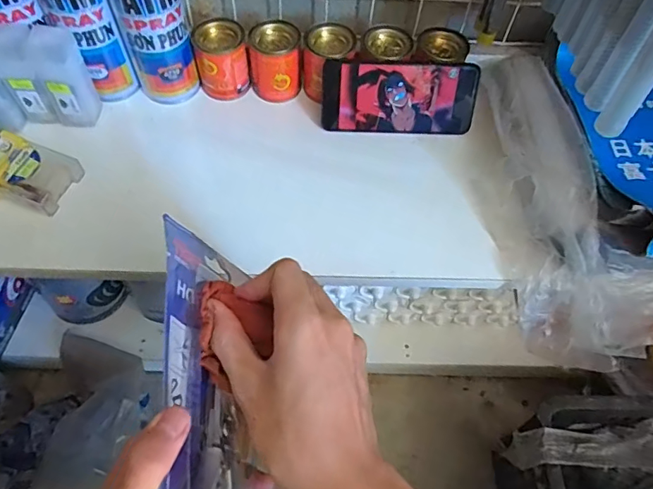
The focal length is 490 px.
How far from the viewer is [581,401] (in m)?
0.573

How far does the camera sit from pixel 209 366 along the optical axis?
29.7 cm

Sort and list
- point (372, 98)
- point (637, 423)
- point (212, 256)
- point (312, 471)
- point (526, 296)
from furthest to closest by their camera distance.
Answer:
point (637, 423) → point (372, 98) → point (526, 296) → point (212, 256) → point (312, 471)

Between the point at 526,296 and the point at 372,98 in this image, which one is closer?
the point at 526,296

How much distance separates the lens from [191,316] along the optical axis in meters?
0.308

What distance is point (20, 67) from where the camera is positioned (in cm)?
48.0

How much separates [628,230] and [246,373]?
364 mm

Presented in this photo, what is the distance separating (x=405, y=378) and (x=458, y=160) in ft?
1.279

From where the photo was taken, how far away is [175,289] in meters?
0.297

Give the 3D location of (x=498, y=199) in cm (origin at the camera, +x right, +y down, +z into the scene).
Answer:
(17.2, -4.6, 49.2)

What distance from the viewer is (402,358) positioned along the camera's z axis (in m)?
0.725

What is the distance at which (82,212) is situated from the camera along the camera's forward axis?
22.47 inches

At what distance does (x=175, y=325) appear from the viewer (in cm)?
29.3

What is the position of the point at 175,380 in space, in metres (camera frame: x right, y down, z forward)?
(-0.085, 0.077, 0.278)

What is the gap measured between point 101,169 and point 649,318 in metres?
0.593

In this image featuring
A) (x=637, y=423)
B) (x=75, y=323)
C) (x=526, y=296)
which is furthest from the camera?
(x=75, y=323)

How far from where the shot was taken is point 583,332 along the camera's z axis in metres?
0.437

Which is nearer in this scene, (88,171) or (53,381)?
(88,171)

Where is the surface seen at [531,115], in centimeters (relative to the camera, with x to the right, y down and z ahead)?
(21.7, -13.7, 52.0)

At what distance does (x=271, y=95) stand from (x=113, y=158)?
198mm

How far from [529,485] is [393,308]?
27.4 centimetres

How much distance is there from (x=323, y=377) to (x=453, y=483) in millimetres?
544

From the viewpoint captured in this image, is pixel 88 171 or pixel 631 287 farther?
pixel 88 171
